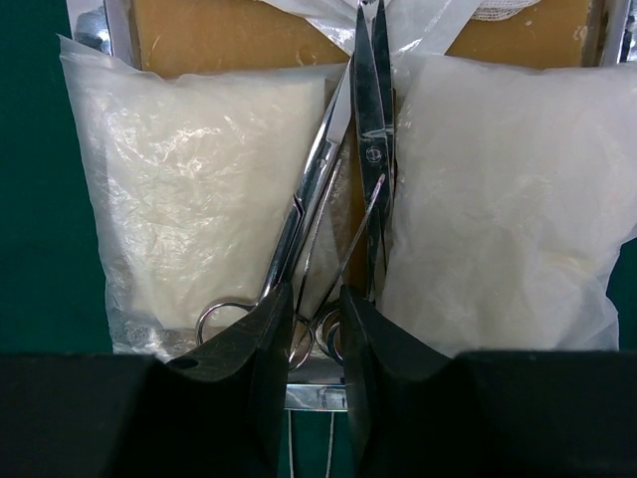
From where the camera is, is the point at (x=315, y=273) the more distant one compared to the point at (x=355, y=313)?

yep

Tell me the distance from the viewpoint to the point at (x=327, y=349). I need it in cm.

approx. 16.3 centimeters

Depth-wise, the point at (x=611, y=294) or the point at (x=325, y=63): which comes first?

the point at (x=325, y=63)

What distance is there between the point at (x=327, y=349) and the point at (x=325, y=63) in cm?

approx. 11.0 centimeters

